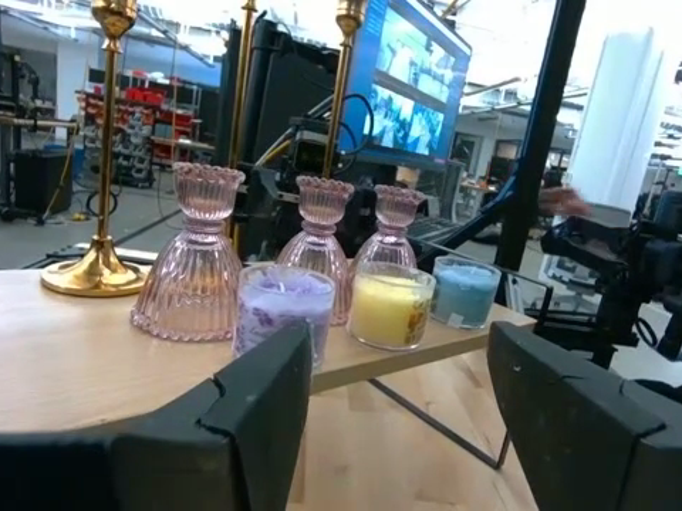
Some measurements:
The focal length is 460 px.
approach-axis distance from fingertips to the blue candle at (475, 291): 24.1 cm
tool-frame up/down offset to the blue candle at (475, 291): down 9.4 cm
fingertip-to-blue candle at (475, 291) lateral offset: right 8.0 cm
